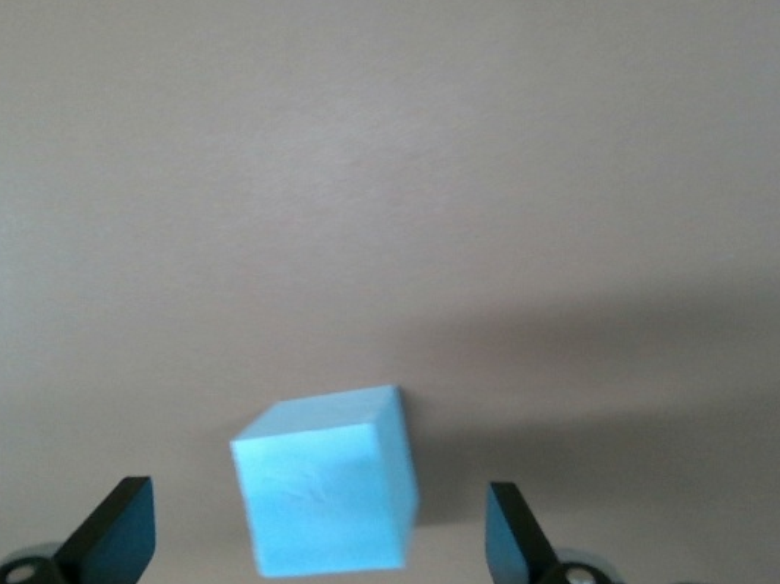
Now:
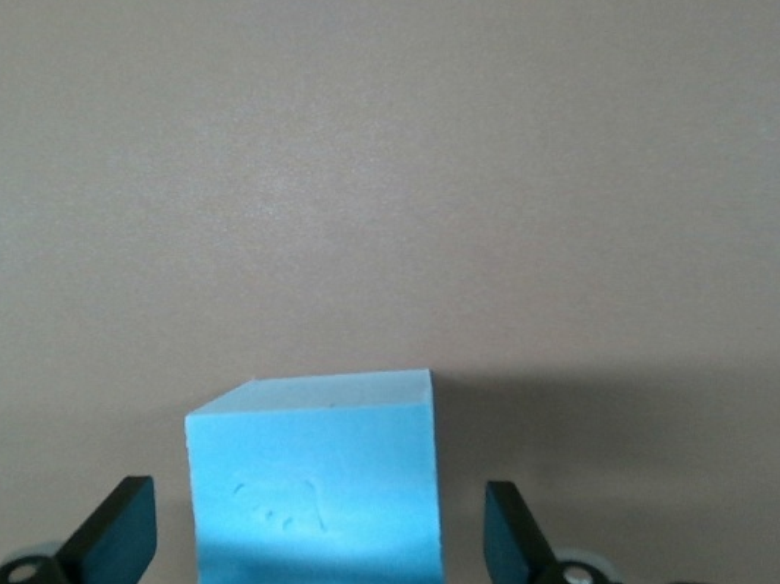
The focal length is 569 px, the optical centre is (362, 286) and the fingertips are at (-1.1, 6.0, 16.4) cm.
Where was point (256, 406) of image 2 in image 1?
[276, 430]
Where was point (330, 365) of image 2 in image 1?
[329, 383]
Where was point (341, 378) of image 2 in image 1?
[336, 393]
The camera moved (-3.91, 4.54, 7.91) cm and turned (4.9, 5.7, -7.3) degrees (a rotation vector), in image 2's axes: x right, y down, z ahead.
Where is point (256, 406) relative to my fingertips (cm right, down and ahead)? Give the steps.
Match in image 1: (276, 430)
Lens distortion: small
Corrected for the turn = (276, 430) rotated by (-4.9, -5.7, 7.3) degrees = (192, 470)
Shift in x = 192 − 256 = -64 px
Pixels from centre = 192 − 362 = -170 px
Depth = (focal length × move right − pixels from centre × move ahead) ÷ shift = (569 × (-3.91) − (-170) × 7.91) ÷ (-64) = (-2224.79 − (-1344.7)) ÷ (-64) = -880.09 ÷ (-64) = 13.8 cm
Right of the camera = (x − centre x) × depth ÷ focal length = (256 − 362) × 13.8 ÷ 569 = -2.6 cm
Down from the camera = (y − centre y) × depth ÷ focal length = (406 − 286) × 13.8 ÷ 569 = 2.9 cm
Offset = (right, down, depth) − fingertips = (-2.6, 2.9, 13.8) − (-1.1, 6.0, 16.4) = (-1.5, -3.1, -2.6) cm
Is that point where the fingertips would close? no
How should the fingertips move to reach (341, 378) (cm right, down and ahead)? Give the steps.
Match in image 1: (336, 393)
Lens distortion: small
Corrected for the turn = (336, 393) rotated by (-4.9, -5.7, 7.3) degrees = (261, 438)
Shift in x = 261 − 341 = -80 px
Pixels from centre = 261 − 362 = -101 px
Depth = (focal length × move right − pixels from centre × move ahead) ÷ shift = (569 × (-3.91) − (-101) × 7.91) ÷ (-80) = (-2224.79 − (-798.91)) ÷ (-80) = -1425.88 ÷ (-80) = 17.8 cm
Right of the camera = (x − centre x) × depth ÷ focal length = (341 − 362) × 17.8 ÷ 569 = -0.7 cm
Down from the camera = (y − centre y) × depth ÷ focal length = (378 − 286) × 17.8 ÷ 569 = 2.9 cm
Offset = (right, down, depth) − fingertips = (-0.7, 2.9, 17.8) − (-1.1, 6.0, 16.4) = (0.4, -3.1, 1.4) cm
Is that point where the fingertips would close? no
